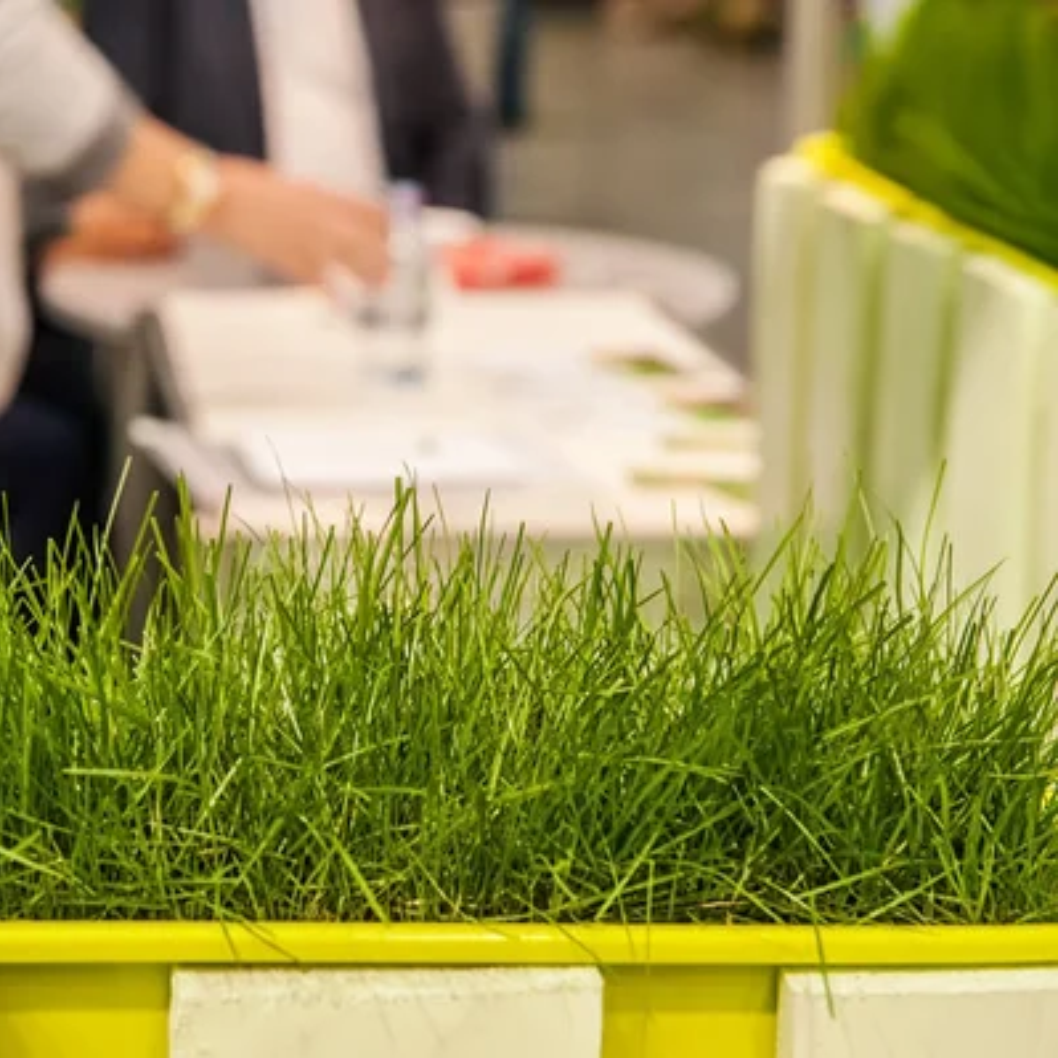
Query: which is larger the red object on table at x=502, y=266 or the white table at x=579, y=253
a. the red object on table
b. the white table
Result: b
